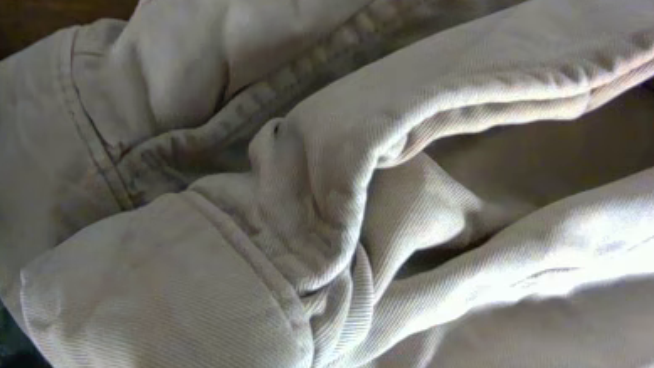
Operator: I want to know how far the spot at pixel (x=152, y=147) is from the camera. Reply in plain English.
Robot: About 0.13 m.
Operator: how far away is the spot at pixel (x=51, y=210) from the camera in this shot
Reply in plain English.
Robot: That's 0.12 m.
Operator: Please give distance of the spot at pixel (x=152, y=147) from the spot at pixel (x=629, y=247). Reply in plain English.
Robot: Around 0.13 m, point to point.
